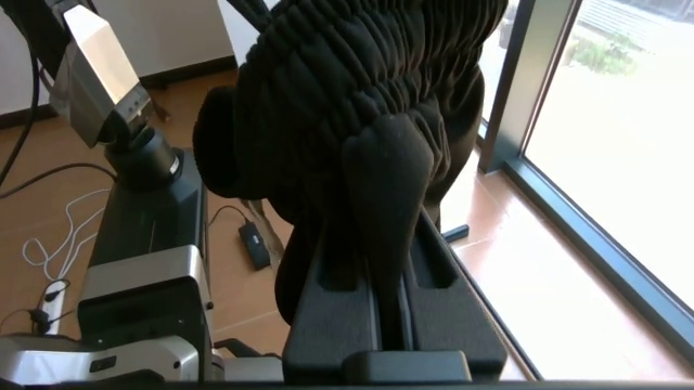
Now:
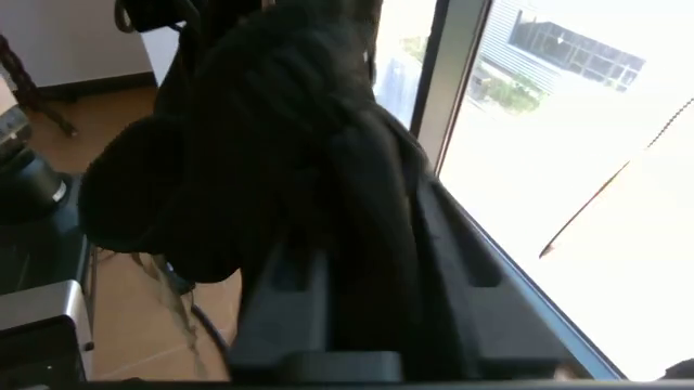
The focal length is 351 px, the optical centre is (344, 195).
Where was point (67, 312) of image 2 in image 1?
[191, 273]
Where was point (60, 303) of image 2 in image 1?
[184, 265]
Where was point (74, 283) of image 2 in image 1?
[194, 247]
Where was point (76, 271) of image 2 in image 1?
[194, 237]
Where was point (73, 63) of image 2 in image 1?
[164, 53]
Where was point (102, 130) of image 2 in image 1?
[190, 114]
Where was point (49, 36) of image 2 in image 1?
[144, 29]
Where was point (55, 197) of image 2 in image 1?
[172, 170]
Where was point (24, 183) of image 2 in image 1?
[148, 156]
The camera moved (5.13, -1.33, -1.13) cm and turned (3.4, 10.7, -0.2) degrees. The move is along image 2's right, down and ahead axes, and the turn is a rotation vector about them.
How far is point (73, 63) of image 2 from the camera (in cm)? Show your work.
Same point in image 1: (164, 53)
Lens distortion: small
Corrected for the turn = (164, 53) rotated by (-3.4, -10.7, 0.2) degrees = (78, 60)
Parallax in x = 78 − 73 = 5 px, too small to triangulate
Depth ≈ 224.6 cm
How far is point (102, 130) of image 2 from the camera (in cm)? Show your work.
Same point in image 1: (190, 114)
Lens distortion: small
Corrected for the turn = (190, 114) rotated by (-3.4, -10.7, 0.2) degrees = (107, 127)
Parallax in x = 107 − 102 = 5 px, too small to triangulate
Depth ≈ 207.3 cm
